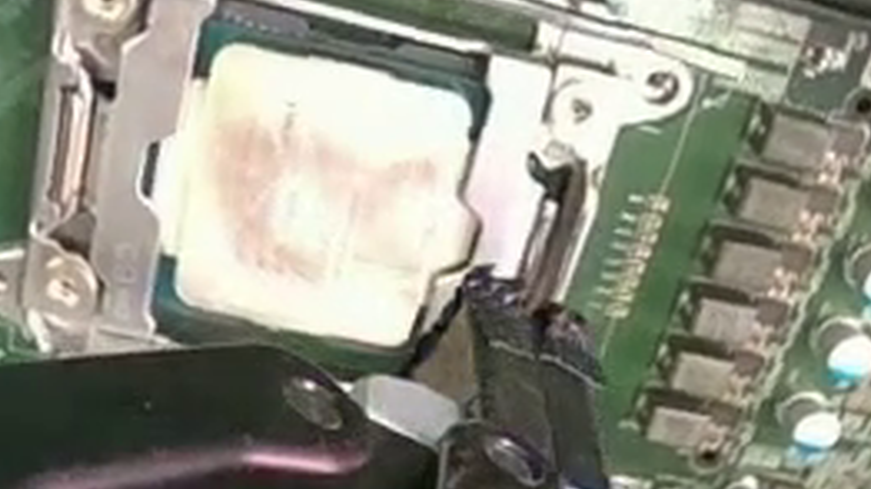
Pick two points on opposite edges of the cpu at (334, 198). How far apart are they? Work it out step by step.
Real span ≈ 4.8 cm
Edges: (160, 167), (474, 224)
Span in the image = sqrt((474 - 160)^2 + (224 - 167)^2) = 319 px
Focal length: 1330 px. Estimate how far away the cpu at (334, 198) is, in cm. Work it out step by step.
Distance = focal length * real span / span in the image = 1330 * 4.8 / 319 = 20.0 cm
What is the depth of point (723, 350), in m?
0.22
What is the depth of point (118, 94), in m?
0.19
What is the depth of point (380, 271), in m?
0.20
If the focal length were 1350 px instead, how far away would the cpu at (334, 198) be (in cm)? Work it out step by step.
Distance = focal length * real span / span in the image = 1350 * 4.8 / 319 = 20.3 cm
